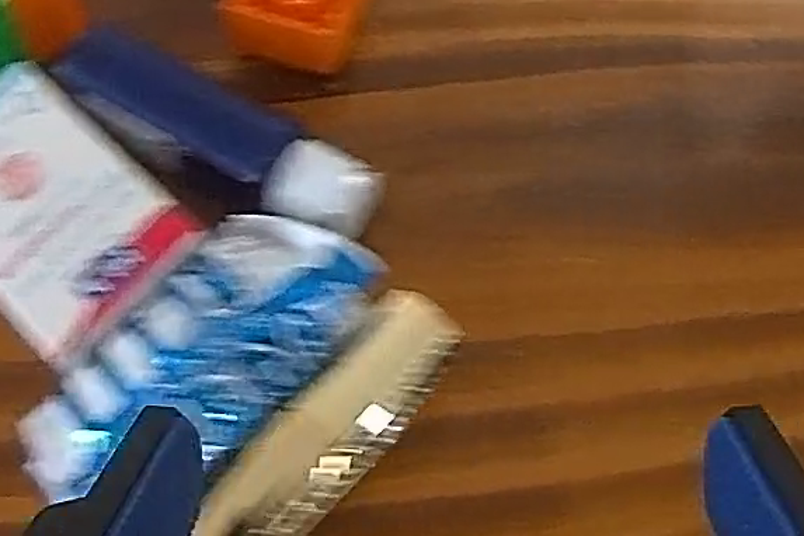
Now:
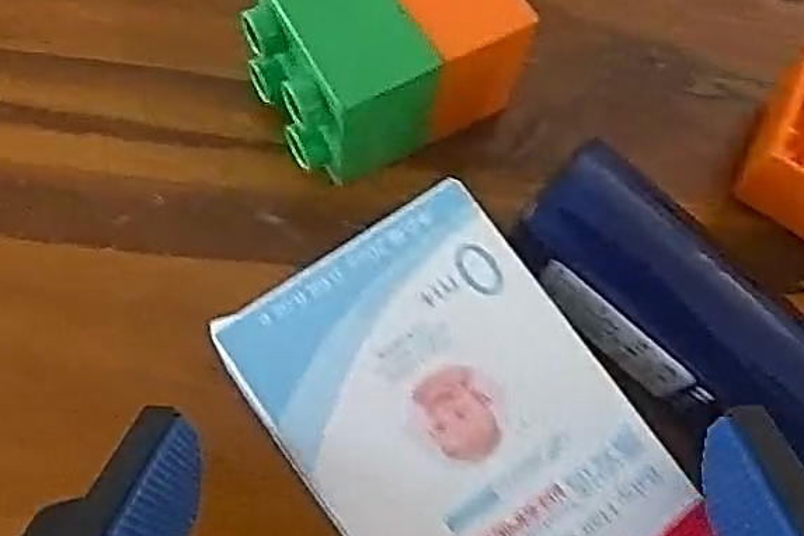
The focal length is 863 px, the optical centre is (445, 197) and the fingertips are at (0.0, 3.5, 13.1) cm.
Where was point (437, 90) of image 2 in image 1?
[14, 19]
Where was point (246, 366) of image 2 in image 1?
out of view
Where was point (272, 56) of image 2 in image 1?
out of view
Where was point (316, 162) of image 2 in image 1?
out of view
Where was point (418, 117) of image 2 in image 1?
[7, 37]
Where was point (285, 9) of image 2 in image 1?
out of view
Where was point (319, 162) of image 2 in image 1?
out of view
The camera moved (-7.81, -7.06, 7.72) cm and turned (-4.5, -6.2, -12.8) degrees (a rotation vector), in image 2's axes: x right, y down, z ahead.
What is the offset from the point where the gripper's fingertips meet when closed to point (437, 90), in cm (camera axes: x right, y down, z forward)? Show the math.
Match in image 1: (14, 19)
Lens distortion: too large to triangulate
Depth by eye ≈ 14.3 cm
Right of the camera = (x - centre x) × depth / focal length = (437 - 445) × 14.3 / 863 = -0.1 cm
Down from the camera = (y - centre y) × depth / focal length = (90 - 197) × 14.3 / 863 = -1.8 cm
Offset = (right, down, depth) - fingertips = (-0.1, -1.8, 14.3) - (0.0, 3.5, 13.1) = (-0.1, -5.3, 1.2) cm
Between the fingers? no
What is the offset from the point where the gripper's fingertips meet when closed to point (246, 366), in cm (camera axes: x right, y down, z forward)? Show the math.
Match in image 1: out of view, so can't triangulate
Depth by eye ≈ 11.9 cm
Right of the camera = (x - centre x) × depth / focal length = (246 - 445) × 11.9 / 863 = -2.7 cm
Down from the camera = (y - centre y) × depth / focal length = (366 - 197) × 11.9 / 863 = 2.3 cm
Offset = (right, down, depth) - fingertips = (-2.7, 2.3, 11.9) - (0.0, 3.5, 13.1) = (-2.7, -1.2, -1.2) cm
Between the fingers? maybe
